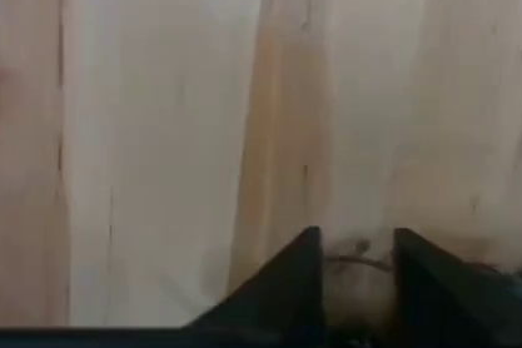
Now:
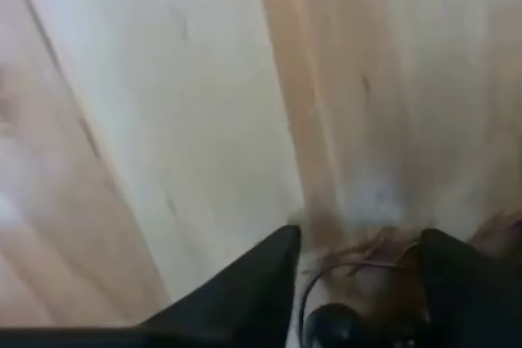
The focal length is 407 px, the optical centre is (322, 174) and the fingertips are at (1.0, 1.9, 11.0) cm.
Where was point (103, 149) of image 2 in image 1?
[65, 165]
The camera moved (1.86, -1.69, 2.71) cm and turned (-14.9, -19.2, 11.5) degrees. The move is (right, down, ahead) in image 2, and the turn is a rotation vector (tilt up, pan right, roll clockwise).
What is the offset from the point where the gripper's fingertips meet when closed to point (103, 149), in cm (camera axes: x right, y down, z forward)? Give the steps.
Match in image 1: (65, 165)
Lens distortion: small
With the camera's turn undone = (65, 165) rotated by (14.9, 19.2, -11.5) degrees = (217, 98)
Parallax in x = 217 - 103 = 114 px
Pixels from centre = 217 - 322 = -105 px
Depth = (focal length × move right - pixels from centre × move ahead) / parallax = (407 × 1.86 - (-105) × 2.71) / 114 = (757.02 - (-284.55)) / 114 = 1041.57 / 114 = 9.1 cm
Right of the camera = (x - centre x) × depth / focal length = (103 - 322) × 9.1 / 407 = -4.9 cm
Down from the camera = (y - centre y) × depth / focal length = (149 - 174) × 9.1 / 407 = -0.6 cm
Offset = (right, down, depth) - fingertips = (-4.9, -0.6, 9.1) - (1.0, 1.9, 11.0) = (-5.9, -2.5, -1.9) cm
If I closed now, would that point be between the fingertips? no
